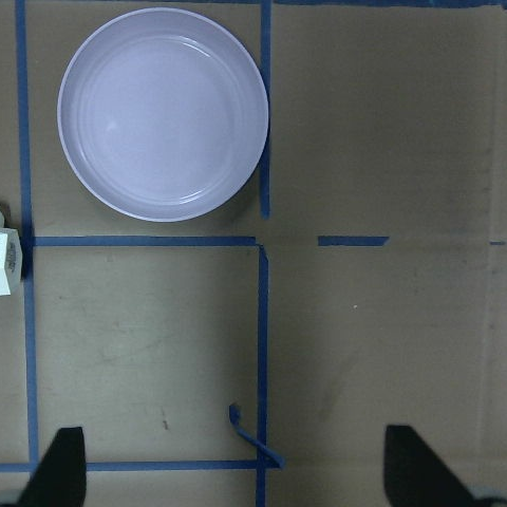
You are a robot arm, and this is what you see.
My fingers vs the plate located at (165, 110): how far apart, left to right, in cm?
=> The lateral move that lines the hand up with the plate located at (165, 110) is 4.6 cm to the left.
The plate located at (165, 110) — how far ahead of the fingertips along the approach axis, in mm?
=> Looking down the gripper's axis, the fingertips are behind the plate located at (165, 110) by 341 mm.
